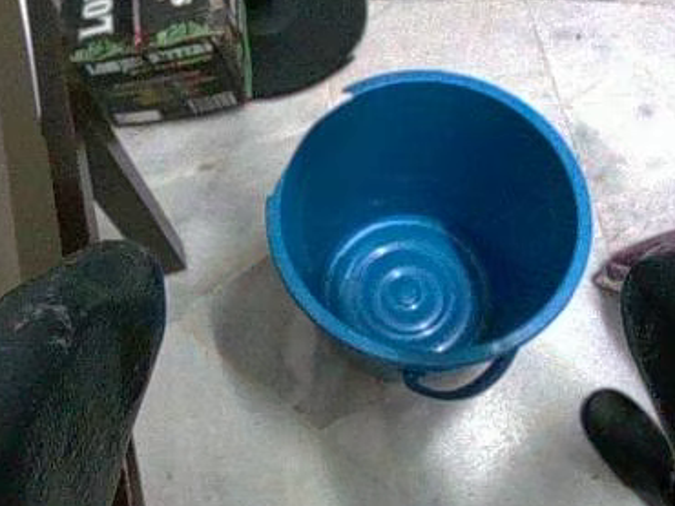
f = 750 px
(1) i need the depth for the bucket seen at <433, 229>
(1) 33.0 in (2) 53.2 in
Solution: 1
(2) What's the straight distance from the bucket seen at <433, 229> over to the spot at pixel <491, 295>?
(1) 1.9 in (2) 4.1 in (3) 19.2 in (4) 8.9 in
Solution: 2
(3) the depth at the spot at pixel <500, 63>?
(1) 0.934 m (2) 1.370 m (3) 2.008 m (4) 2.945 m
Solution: 1
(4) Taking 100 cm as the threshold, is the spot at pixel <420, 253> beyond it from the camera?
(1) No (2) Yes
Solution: 1
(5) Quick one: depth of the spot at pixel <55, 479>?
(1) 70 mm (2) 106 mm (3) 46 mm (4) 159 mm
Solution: 1
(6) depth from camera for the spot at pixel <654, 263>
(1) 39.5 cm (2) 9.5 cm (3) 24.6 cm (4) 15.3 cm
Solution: 2
